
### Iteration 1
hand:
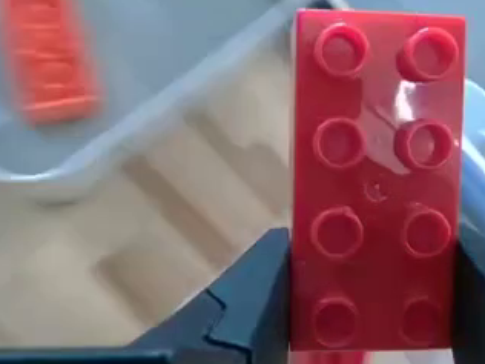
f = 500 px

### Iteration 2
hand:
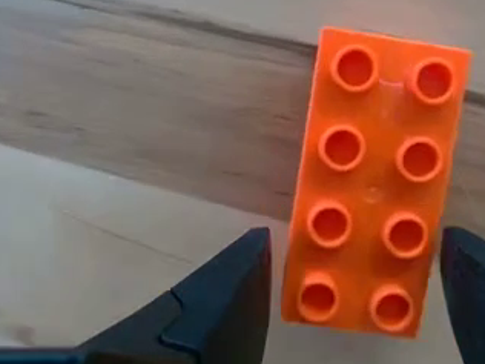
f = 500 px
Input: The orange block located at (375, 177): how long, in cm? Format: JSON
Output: {"estimate_cm": 6.1}
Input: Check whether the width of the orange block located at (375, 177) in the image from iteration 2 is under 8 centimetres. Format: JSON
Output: {"estimate": true}
